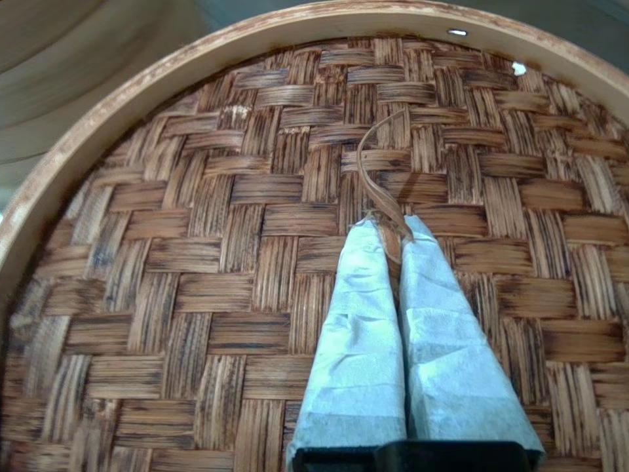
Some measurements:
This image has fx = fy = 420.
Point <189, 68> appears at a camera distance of 185 mm.
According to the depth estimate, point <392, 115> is 166 mm from the camera.
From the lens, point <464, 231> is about 142 mm away.
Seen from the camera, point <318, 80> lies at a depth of 179 mm.
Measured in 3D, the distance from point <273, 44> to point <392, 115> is 65 mm.
